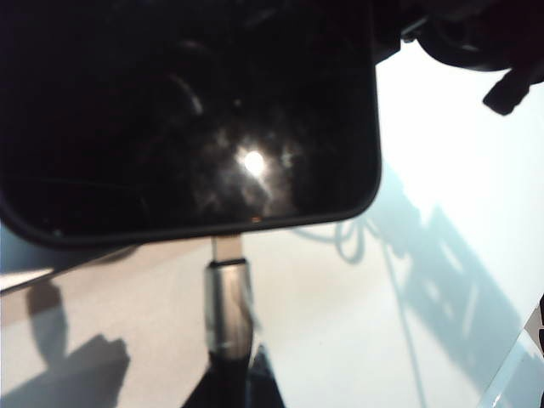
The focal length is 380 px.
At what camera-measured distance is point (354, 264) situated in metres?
0.247

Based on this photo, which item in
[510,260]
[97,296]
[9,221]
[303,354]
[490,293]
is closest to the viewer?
[9,221]

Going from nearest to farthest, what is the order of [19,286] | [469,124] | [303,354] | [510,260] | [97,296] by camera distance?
1. [19,286]
2. [97,296]
3. [303,354]
4. [510,260]
5. [469,124]

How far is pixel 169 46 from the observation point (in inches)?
2.89

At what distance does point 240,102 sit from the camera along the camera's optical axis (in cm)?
7.7

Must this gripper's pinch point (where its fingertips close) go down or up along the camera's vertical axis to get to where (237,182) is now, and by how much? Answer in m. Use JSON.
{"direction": "up", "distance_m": 0.042}

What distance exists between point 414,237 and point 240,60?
25.1cm

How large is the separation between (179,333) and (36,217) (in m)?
0.118

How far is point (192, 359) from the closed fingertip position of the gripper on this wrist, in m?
0.083

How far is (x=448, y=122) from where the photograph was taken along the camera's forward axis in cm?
39.0

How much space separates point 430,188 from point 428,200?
0.51 inches

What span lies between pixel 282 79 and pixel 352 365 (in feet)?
0.616

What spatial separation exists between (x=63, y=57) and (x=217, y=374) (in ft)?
0.221

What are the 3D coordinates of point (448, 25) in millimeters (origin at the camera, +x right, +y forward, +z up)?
(51, 118, 55)

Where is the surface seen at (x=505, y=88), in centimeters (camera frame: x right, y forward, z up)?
(8.2, 14.0, 4.2)

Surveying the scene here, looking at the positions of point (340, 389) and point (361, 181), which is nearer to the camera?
point (361, 181)

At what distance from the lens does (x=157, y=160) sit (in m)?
0.073

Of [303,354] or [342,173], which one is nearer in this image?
[342,173]

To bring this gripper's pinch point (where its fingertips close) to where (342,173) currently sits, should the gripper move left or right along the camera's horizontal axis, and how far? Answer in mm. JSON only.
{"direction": "right", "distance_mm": 23}

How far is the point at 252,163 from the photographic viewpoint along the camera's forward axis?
7.9 centimetres

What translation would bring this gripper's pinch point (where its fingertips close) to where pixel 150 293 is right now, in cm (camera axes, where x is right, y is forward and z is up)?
(-4.6, 7.0, 0.0)

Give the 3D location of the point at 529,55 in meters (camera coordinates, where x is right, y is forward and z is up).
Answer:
(0.077, 0.118, 0.046)

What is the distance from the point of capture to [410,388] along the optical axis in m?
0.244

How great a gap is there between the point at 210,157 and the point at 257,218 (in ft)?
0.051

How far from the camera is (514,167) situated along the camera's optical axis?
18.19 inches

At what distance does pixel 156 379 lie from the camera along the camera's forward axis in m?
0.157

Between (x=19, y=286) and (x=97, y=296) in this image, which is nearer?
(x=19, y=286)
